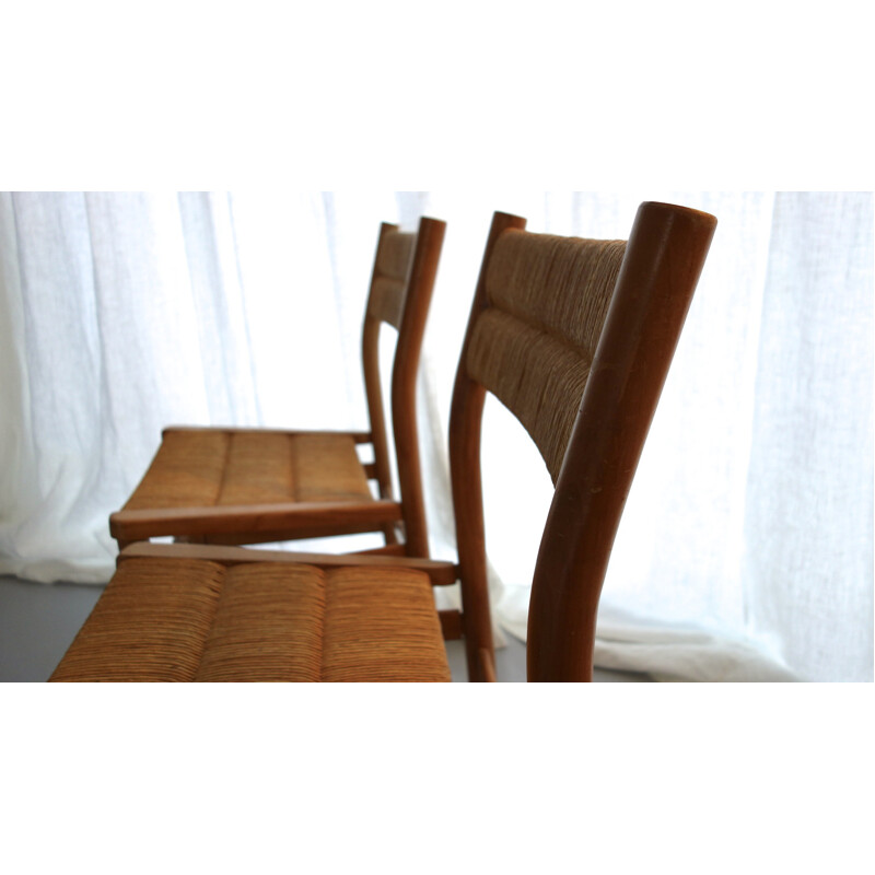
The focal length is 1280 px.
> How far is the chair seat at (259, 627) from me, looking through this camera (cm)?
132 cm.
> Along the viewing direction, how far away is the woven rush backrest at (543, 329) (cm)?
120 cm.
